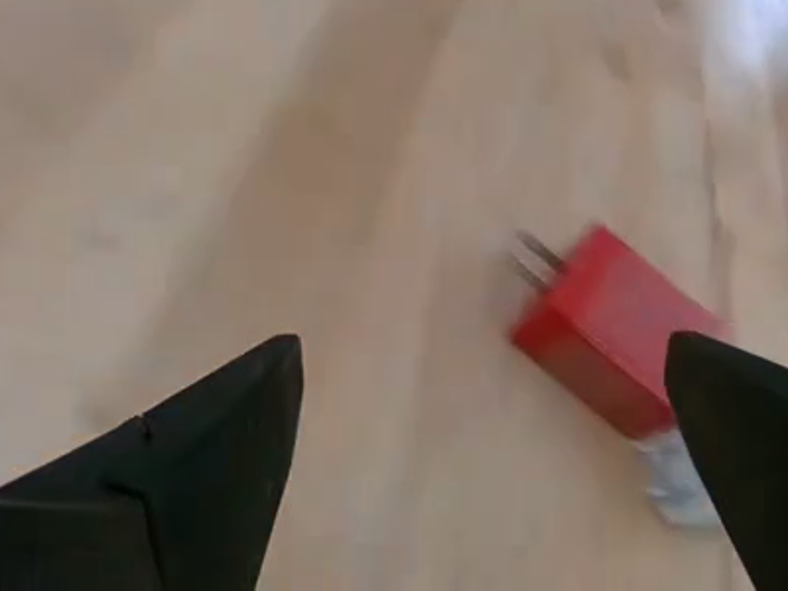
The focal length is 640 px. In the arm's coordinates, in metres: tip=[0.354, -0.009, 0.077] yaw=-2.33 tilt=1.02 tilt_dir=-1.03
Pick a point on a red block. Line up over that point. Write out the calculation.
Red block: pixel (615, 326)
Going straight down, the gripper lands at: (340, 477)
Gap right in the picture ~ 0.076 m
Gap up in the picture ~ 0.046 m
Picture right, in the arm's axes = (cos(yaw), sin(yaw)) = (cos(-2.33), sin(-2.33)) = (-0.688, -0.725)
Picture up, in the arm's axes = (-sin(yaw), cos(yaw)) = (0.725, -0.688)
Move = gap right * picture right + gap up * picture up = 0.076 * (-0.688, -0.725) + 0.046 * (0.725, -0.688) = (-0.019, -0.087) m
New position = tip + move = (0.354, -0.009) + (-0.019, -0.087) = (0.335, -0.096) m
Distance to move = sqrt((-0.019)**2 + (-0.087)**2) = 0.089 m
Lined up already (within 0.02 m)? 0.089 >= 0.02, so no
